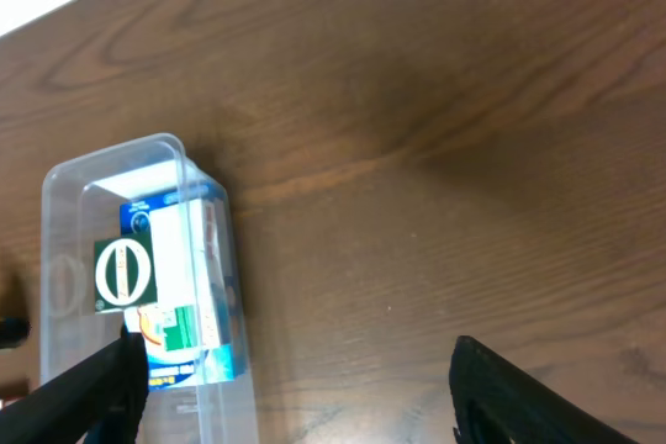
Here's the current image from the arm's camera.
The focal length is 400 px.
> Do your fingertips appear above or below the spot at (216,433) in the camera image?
above
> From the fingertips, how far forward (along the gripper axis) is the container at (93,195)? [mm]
259 mm
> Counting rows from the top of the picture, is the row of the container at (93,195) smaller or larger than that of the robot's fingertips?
smaller
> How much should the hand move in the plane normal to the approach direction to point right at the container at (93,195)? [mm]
185 mm left and 56 mm down
